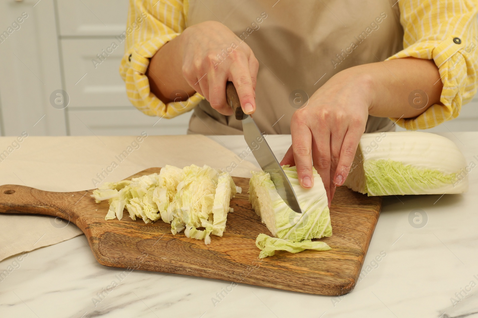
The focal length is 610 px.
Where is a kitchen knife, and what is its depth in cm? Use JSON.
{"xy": [262, 150], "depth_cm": 74.7}
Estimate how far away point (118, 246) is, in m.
0.70
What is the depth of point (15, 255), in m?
0.70
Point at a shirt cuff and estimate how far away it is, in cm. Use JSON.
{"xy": [447, 76], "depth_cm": 88.2}
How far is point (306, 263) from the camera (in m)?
0.67
